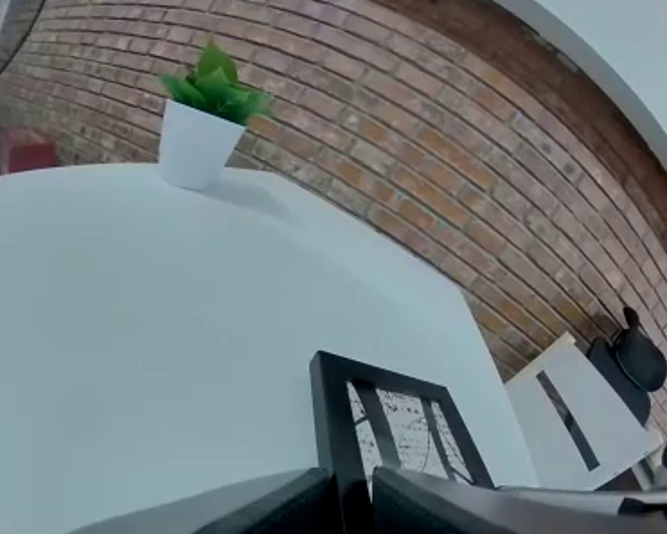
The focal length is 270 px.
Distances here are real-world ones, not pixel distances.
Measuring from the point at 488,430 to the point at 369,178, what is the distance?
64.3 centimetres

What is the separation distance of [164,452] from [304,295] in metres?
0.176

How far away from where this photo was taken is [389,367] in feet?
0.693

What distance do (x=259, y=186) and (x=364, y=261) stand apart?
0.266 metres

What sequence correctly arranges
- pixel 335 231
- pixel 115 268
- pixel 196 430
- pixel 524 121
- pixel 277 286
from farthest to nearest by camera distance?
pixel 524 121, pixel 335 231, pixel 277 286, pixel 115 268, pixel 196 430

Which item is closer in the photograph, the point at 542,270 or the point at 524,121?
the point at 524,121

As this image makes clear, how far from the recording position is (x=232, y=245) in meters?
0.266

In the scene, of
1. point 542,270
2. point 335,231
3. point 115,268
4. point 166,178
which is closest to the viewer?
point 115,268

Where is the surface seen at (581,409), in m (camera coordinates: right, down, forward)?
(0.506, 0.258, 0.372)

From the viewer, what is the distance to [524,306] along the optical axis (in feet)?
2.274

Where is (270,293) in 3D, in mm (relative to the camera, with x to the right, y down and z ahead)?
(-52, 21, 223)

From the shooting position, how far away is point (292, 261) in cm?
29.9

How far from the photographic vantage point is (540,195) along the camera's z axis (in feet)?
2.037

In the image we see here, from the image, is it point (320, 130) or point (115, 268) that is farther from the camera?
point (320, 130)

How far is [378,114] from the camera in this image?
67.0 centimetres

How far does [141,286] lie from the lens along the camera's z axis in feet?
0.516

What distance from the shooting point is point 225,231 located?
0.287m

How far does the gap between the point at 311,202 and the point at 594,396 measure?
0.743 m

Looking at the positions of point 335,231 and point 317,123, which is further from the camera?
point 317,123

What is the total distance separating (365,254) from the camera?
47.2 centimetres

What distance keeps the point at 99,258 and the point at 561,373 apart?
0.795 m

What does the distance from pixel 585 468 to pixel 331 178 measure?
0.863 meters

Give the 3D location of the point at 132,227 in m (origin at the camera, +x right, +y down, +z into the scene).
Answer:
(-0.171, -0.041, 0.210)
